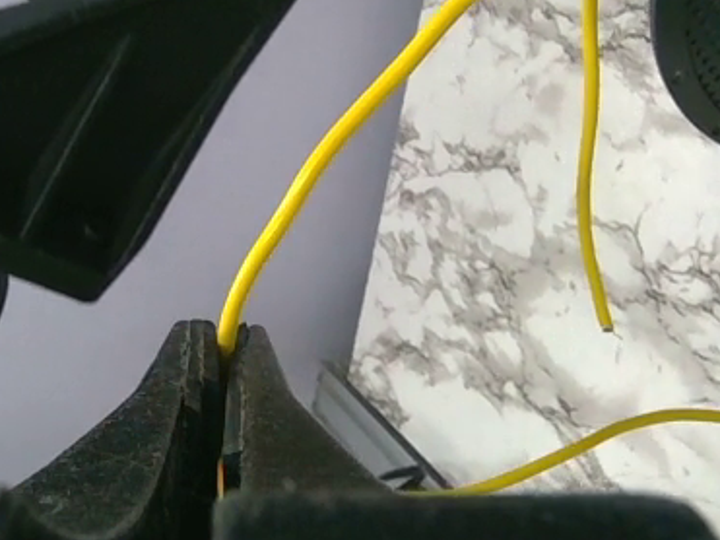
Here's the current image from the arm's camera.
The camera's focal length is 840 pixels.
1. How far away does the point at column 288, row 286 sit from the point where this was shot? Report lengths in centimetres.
Roughly 78.2 cm from the viewpoint.
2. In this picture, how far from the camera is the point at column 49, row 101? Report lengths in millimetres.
I'd say 164 mm.
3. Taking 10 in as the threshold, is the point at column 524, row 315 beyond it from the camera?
Yep
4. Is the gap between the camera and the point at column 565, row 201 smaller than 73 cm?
Yep
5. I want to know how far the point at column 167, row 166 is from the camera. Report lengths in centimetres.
About 17.9 cm from the camera.
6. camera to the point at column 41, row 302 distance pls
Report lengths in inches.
Roughly 27.3 in from the viewpoint.
